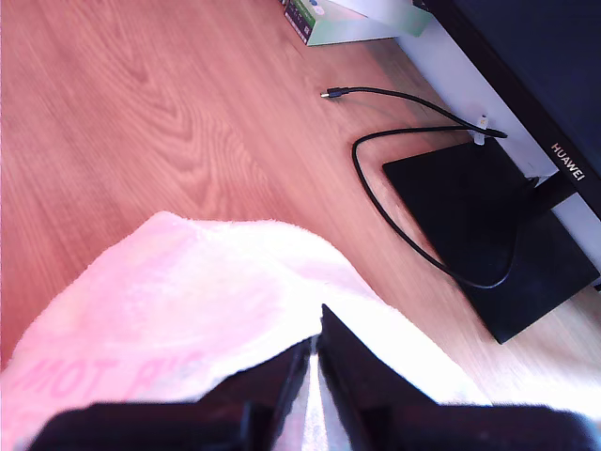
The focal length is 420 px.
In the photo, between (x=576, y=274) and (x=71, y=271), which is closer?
(x=71, y=271)

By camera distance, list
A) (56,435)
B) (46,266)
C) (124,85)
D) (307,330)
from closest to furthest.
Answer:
(56,435), (307,330), (46,266), (124,85)

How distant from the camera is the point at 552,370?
13.70 inches

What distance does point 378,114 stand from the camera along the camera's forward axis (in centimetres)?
43.7

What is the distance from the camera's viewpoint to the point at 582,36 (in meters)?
0.28

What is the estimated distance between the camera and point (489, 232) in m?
0.39

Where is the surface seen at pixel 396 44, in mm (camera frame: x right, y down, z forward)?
(110, -224, 521)

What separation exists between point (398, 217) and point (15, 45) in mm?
325

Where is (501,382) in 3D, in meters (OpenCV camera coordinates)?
(0.147, 0.117, 0.322)

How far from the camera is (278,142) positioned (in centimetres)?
36.2

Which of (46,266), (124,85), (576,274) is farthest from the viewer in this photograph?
(576,274)

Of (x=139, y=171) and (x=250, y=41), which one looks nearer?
(x=139, y=171)

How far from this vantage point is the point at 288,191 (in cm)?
34.0

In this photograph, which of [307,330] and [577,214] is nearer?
[307,330]

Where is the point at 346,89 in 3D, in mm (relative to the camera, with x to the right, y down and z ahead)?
(39, -135, 415)

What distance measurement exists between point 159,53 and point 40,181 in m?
0.16

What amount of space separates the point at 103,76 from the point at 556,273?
0.42 meters

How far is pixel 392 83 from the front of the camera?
1.559 feet

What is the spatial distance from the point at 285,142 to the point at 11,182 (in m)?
0.20

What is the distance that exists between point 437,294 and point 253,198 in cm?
16.6

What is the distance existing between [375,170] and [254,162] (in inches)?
4.58

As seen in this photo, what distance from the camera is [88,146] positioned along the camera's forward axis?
11.52 inches

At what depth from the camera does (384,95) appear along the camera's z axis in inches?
18.06
